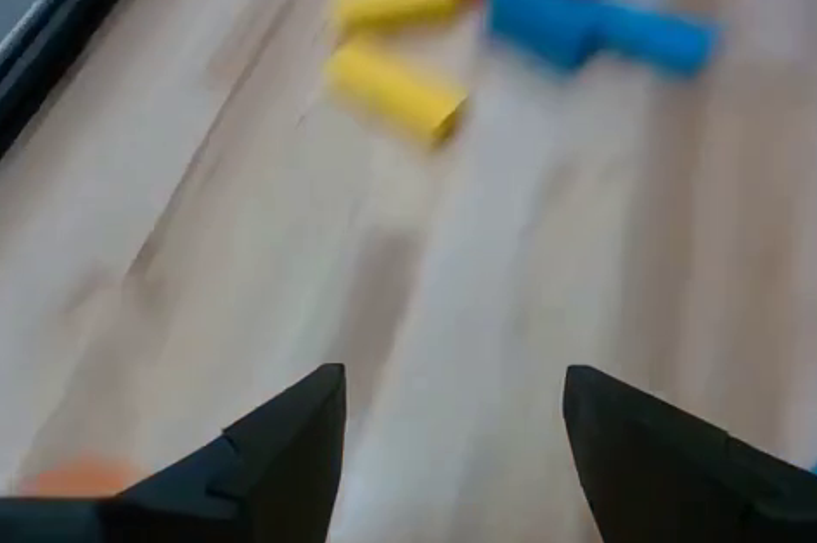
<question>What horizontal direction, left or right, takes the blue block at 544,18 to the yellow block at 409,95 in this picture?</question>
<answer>left</answer>
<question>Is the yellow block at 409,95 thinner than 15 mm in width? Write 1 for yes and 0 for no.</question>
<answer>0</answer>
